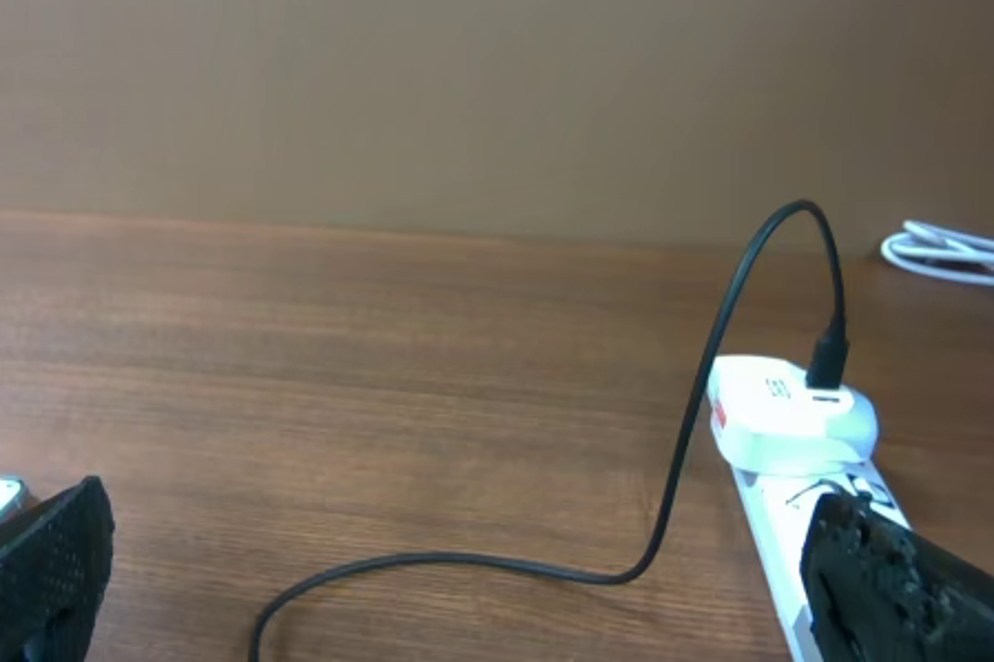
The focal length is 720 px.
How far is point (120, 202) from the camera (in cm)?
66.1
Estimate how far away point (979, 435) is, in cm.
40.9
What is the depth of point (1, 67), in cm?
61.3
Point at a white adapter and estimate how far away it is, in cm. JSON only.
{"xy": [793, 430], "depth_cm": 32.7}
